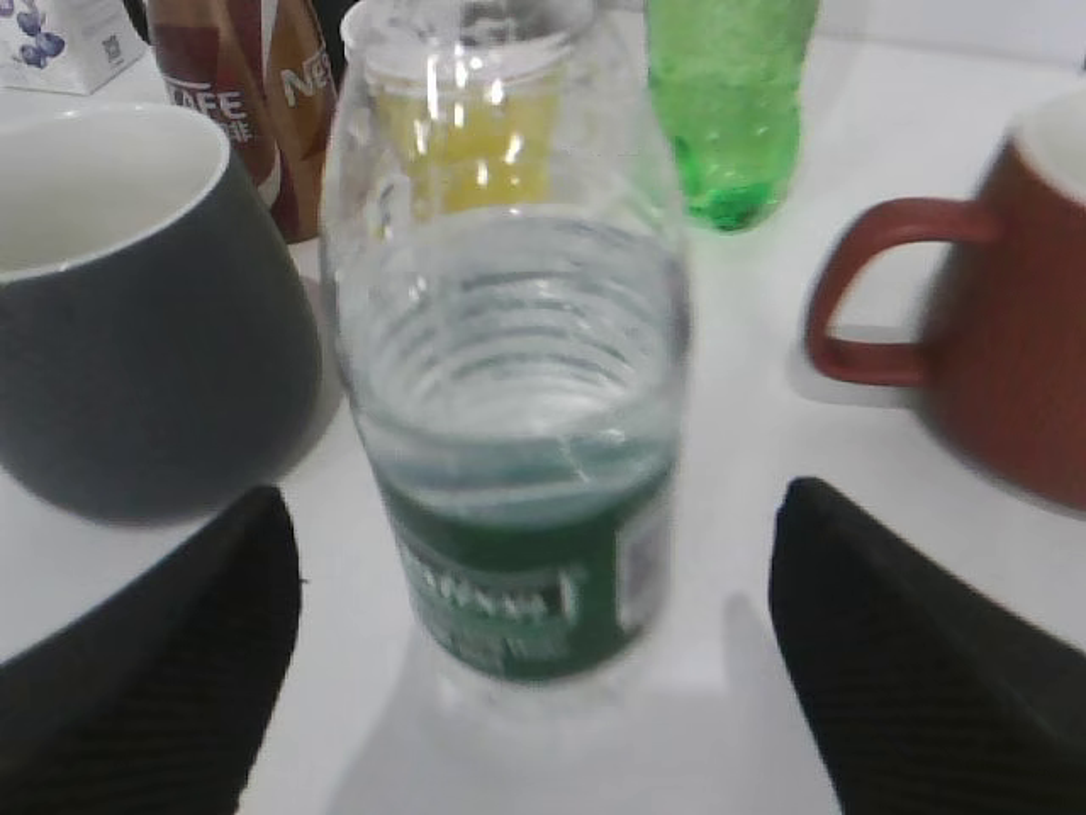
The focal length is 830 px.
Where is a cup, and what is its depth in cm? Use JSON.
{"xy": [160, 352], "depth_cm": 17.5}
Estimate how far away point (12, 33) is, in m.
0.401
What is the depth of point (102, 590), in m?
0.197
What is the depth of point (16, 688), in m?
0.073
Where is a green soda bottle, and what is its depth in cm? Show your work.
Pixel: (725, 58)
Edges: (659, 115), (800, 115)
Span in pixels = 800 - 659 = 141 px
Physical span ≈ 4.5 cm
Distance = focal length · physical span / span in pixels = 830 · 4.5 / 141 = 26.5 cm
